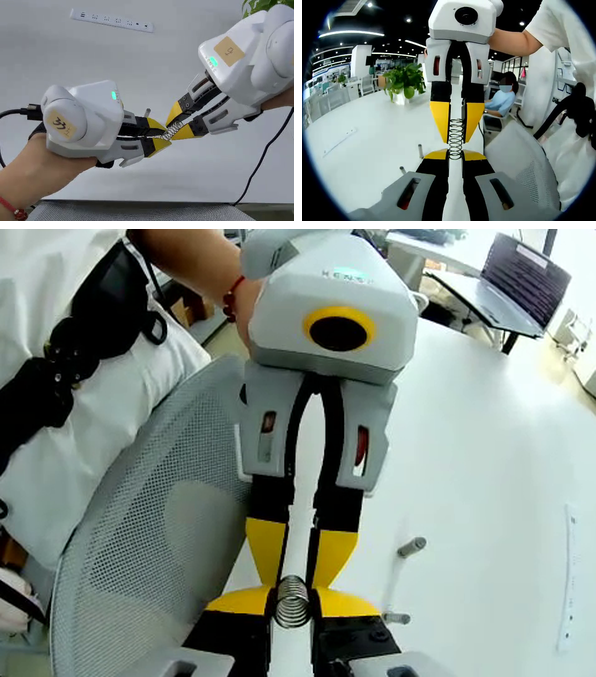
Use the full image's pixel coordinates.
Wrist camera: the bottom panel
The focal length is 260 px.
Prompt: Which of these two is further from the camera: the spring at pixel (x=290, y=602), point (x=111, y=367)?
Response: point (x=111, y=367)

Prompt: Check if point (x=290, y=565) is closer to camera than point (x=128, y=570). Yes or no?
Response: no

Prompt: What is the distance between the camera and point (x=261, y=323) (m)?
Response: approx. 0.100 m

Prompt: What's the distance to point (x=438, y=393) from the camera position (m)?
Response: approx. 0.444 m

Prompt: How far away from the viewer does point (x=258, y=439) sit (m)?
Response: approx. 0.133 m

